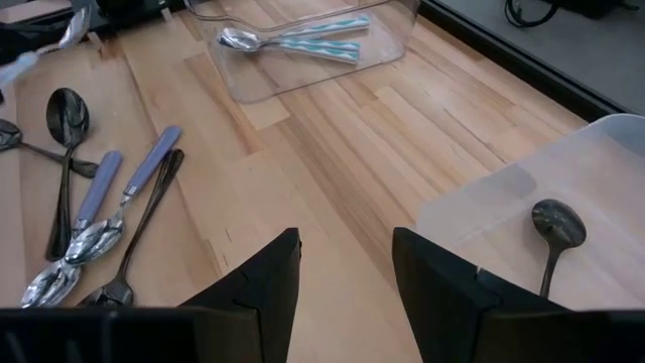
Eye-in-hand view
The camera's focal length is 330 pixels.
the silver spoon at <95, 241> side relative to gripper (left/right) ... Left.
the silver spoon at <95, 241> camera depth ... 27.2 centimeters.
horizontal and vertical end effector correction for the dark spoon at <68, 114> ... 28.8 centimeters to the left, 0.2 centimeters up.
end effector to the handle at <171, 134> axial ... 25.0 centimeters.
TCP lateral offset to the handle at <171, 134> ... 17.1 centimeters to the left.
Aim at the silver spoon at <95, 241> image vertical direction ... Down.
